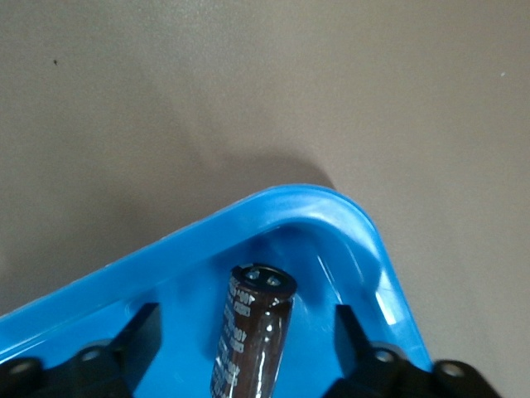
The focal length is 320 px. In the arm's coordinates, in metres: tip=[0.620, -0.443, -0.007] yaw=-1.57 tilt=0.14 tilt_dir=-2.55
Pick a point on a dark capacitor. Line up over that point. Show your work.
Dark capacitor: pixel (252, 332)
Going straight down, the gripper lands at: (247, 324)
Error right in the picture ≈ 0.002 m
Error up in the picture ≈ 0.016 m (measured parallel to the ground, though from here the point appears below the landing spot)
Picture right, in the arm's axes = (cos(yaw), sin(yaw)) = (cos(-1.57), sin(-1.57)) = (0.001, -1.000)
Picture up, in the arm's axes = (-sin(yaw), cos(yaw)) = (1.000, 0.001)
Move = error right * picture right + error up * picture up = 0.002 * (0.001, -1.000) + 0.016 * (1.000, 0.001) = (0.016, -0.002) m
New position = tip + move = (0.620, -0.443) + (0.016, -0.002) = (0.636, -0.445) m
Length of the move = sqrt(0.016^2 + (-0.002)^2) = 0.016 m
Lined up before the move (within 0.02 m)? 0.016 < 0.02, so yes
